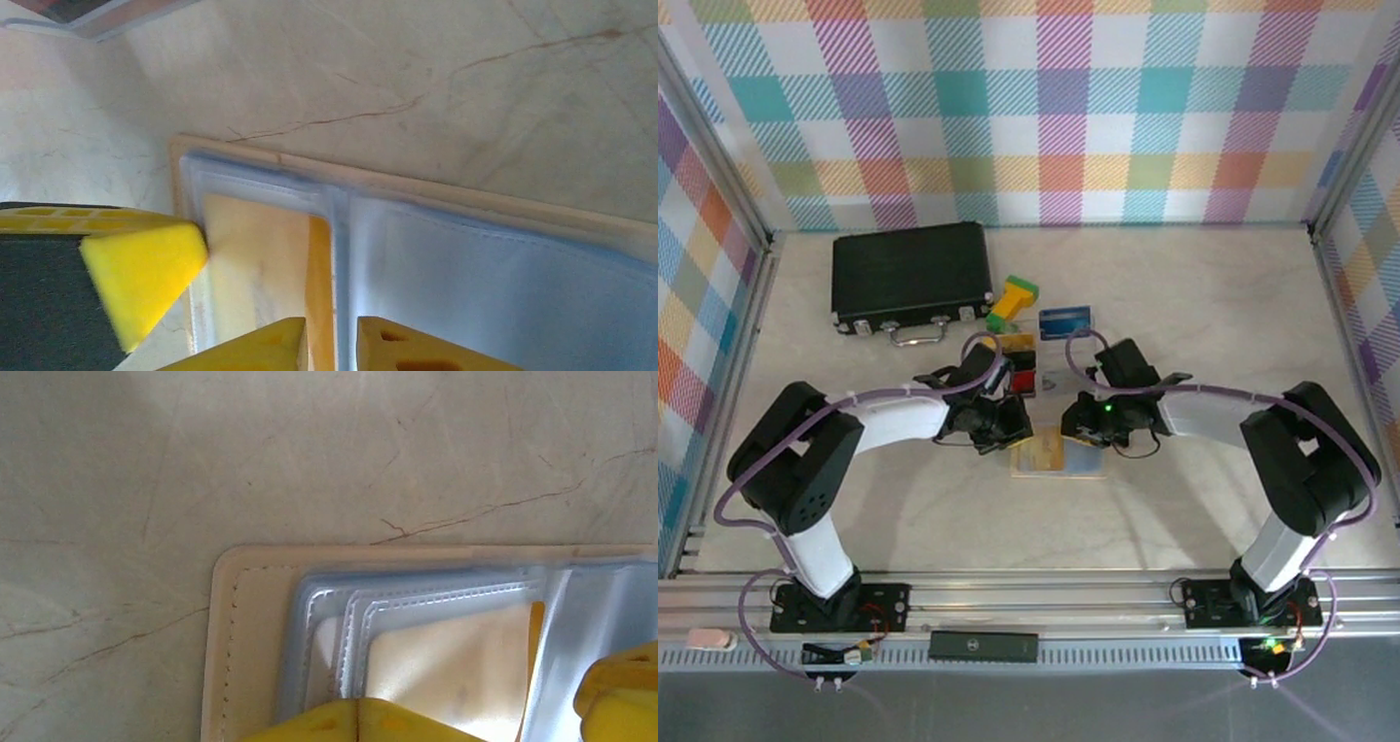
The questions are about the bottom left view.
> Is the yellowish-tan credit card near (456, 666) at a distance of less than 5 centimetres from the tips of the gripper fingers? Write 1 for yes and 0 for no.
1
